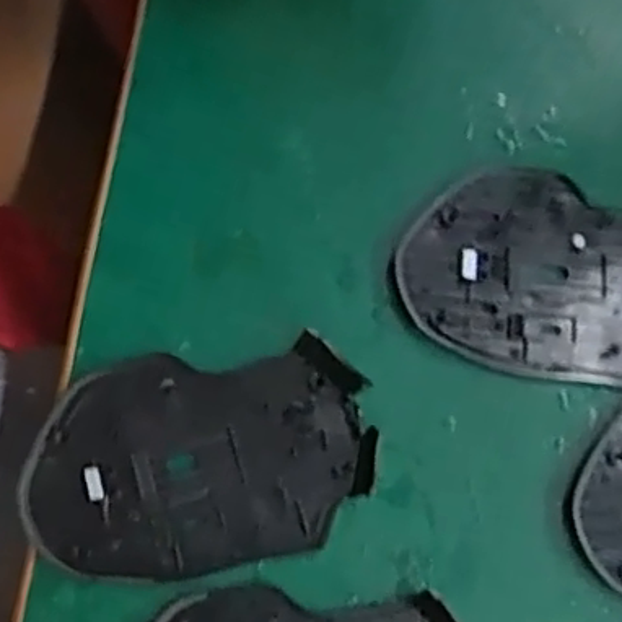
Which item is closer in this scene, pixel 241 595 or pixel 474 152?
pixel 241 595

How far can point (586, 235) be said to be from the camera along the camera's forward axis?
0.33 m

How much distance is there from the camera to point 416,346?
0.32 m

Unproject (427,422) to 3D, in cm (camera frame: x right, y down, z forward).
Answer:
(4.0, 3.8, 31.0)

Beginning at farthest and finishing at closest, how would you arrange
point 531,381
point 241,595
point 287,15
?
point 287,15 > point 531,381 > point 241,595

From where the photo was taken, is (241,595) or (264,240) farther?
(264,240)

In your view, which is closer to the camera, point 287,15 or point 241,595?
point 241,595

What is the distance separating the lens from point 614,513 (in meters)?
0.30

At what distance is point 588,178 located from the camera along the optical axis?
0.34 meters

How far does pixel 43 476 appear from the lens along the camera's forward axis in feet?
0.96

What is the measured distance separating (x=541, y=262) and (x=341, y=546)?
0.404 feet

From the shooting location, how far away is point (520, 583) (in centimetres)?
29.3

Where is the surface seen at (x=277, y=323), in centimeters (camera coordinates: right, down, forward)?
(-1.2, 0.5, 31.7)

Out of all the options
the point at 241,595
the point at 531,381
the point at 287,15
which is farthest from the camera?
the point at 287,15

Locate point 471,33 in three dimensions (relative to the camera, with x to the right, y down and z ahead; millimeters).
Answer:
(60, -103, 355)

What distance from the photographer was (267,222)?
1.082 ft

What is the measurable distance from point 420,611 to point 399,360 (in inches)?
3.33

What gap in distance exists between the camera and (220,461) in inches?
11.80

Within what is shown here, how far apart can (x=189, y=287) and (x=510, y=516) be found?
0.14 metres

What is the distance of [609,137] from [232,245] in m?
0.15

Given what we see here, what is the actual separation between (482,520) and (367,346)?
7.1 centimetres

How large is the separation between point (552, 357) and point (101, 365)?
156mm

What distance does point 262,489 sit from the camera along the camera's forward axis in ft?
0.97
